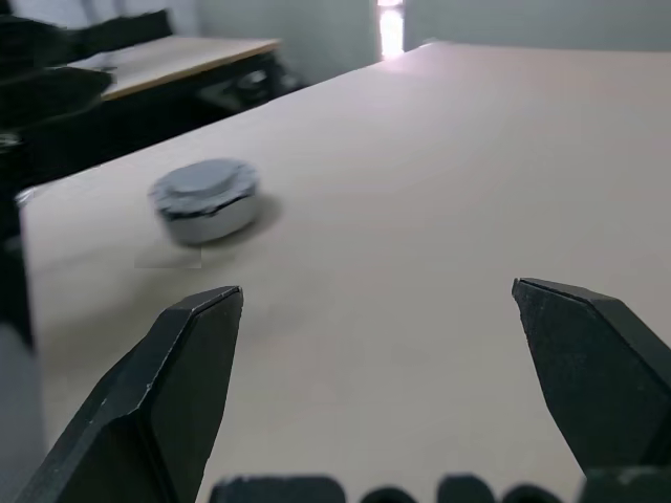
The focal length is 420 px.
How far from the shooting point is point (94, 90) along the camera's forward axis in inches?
9.39

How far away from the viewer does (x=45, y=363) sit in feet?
0.856

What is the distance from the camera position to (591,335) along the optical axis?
0.075 meters

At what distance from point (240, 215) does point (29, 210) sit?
0.318m

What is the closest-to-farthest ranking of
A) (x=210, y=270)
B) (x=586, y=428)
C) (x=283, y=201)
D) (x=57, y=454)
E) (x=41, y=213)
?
1. (x=57, y=454)
2. (x=586, y=428)
3. (x=210, y=270)
4. (x=283, y=201)
5. (x=41, y=213)

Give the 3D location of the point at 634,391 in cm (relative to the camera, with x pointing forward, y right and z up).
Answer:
(6.5, 4.8, -2.2)

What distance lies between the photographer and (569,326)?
0.081 m

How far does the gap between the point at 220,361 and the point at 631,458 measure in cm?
7.4

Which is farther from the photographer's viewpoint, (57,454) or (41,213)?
(41,213)

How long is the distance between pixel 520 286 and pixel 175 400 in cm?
7.9

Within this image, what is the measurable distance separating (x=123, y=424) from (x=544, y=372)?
8.1 cm

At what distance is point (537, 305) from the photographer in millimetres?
92

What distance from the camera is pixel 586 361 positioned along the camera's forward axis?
76 millimetres

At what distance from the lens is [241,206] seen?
0.337 meters

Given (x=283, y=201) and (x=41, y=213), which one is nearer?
(x=283, y=201)

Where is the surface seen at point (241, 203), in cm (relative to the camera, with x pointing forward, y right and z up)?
(33.7, -7.3, 3.9)

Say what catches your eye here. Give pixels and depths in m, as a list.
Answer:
- motor housing (206, 217): 0.323 m
- lid (204, 180): 0.345 m

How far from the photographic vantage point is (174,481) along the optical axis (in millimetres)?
64
